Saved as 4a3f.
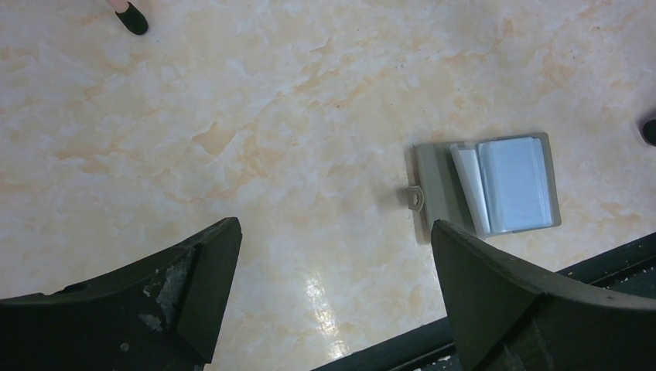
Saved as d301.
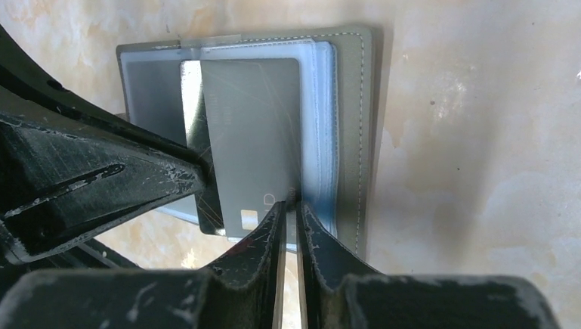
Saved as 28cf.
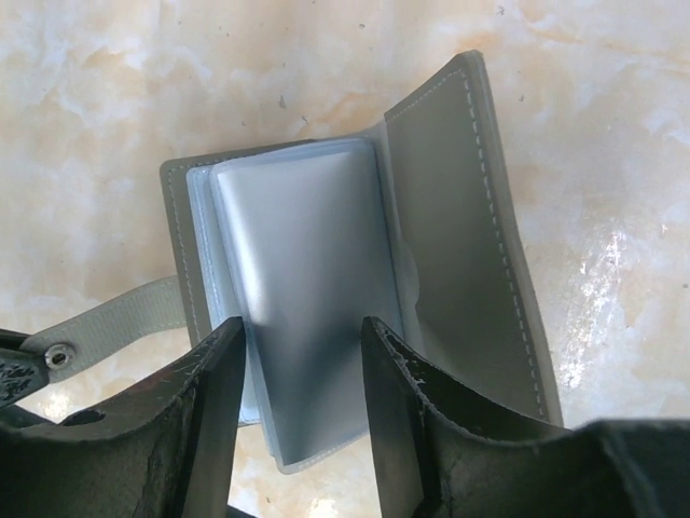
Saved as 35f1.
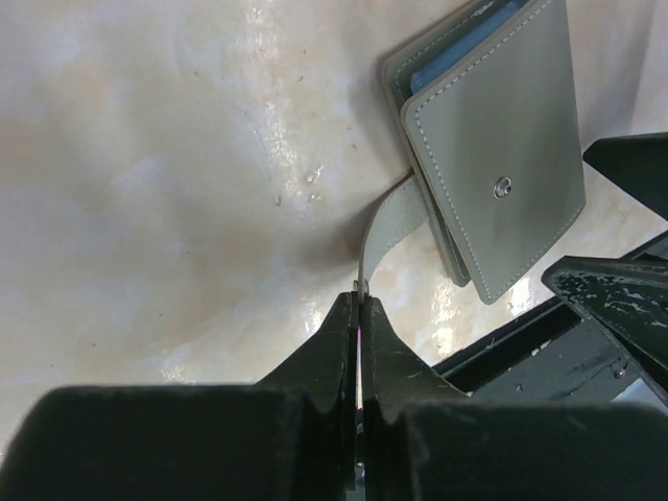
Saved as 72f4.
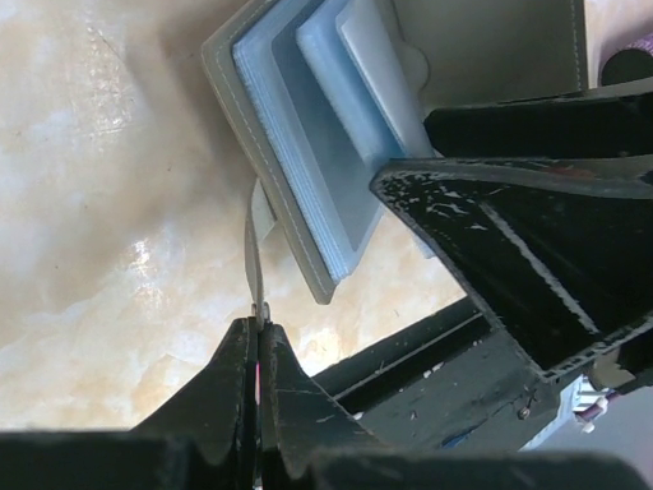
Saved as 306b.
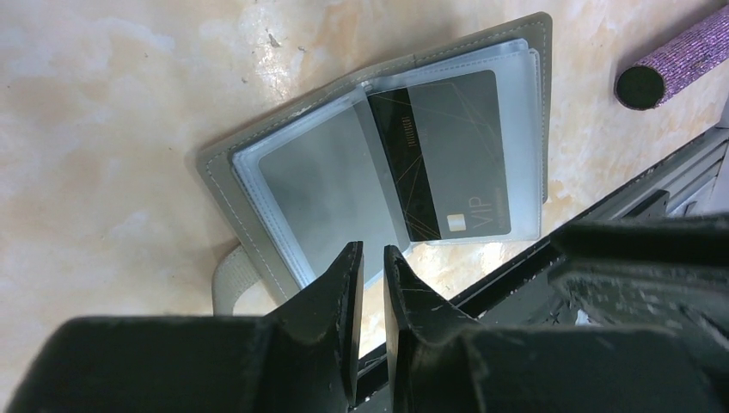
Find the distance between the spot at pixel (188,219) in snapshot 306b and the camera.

It's 14.0 cm away.

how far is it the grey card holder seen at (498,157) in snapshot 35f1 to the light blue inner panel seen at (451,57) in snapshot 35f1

It's about 3.9 cm.

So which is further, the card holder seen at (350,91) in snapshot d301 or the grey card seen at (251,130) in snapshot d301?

It's the grey card.

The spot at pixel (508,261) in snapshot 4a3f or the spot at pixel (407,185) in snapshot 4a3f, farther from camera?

The spot at pixel (407,185) in snapshot 4a3f is the more distant one.

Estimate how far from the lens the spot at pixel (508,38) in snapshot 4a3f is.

38.0 cm from the camera.

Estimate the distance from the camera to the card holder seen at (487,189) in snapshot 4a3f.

It's roughly 34.9 cm from the lens.

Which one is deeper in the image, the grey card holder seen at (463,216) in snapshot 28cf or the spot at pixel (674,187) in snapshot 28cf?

The spot at pixel (674,187) in snapshot 28cf, by depth.

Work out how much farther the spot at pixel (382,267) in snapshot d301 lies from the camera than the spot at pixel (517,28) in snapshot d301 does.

Something like 4.2 cm.

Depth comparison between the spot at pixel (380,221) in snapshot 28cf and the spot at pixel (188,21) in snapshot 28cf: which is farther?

The spot at pixel (188,21) in snapshot 28cf is further.

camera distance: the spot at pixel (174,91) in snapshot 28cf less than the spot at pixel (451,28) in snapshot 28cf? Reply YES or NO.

NO

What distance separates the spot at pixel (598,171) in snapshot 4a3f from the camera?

It's roughly 37.8 cm from the lens.

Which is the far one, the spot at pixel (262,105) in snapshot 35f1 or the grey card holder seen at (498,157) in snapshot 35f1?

Farther: the grey card holder seen at (498,157) in snapshot 35f1

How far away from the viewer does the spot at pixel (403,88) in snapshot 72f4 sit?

Roughly 18.5 cm.

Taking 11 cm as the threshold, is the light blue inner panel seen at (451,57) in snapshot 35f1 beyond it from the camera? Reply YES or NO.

YES

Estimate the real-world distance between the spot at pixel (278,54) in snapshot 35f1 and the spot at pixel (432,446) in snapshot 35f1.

~11.7 cm

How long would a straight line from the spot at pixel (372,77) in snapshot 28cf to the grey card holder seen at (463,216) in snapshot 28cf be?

About 7.6 cm, straight-line.

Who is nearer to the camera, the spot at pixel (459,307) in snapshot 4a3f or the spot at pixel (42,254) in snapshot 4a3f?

It looks like the spot at pixel (459,307) in snapshot 4a3f is nearer.

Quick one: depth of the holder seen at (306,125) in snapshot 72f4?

Somewhere near 18.0 cm.

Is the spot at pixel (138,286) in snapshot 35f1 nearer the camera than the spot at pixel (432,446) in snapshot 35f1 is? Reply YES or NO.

NO

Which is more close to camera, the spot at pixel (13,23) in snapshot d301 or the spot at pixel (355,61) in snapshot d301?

It looks like the spot at pixel (355,61) in snapshot d301 is nearer.

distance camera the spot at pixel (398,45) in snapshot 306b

It's roughly 16.7 cm from the lens.

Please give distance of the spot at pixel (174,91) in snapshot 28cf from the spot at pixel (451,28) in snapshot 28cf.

The distance is about 11.2 cm.

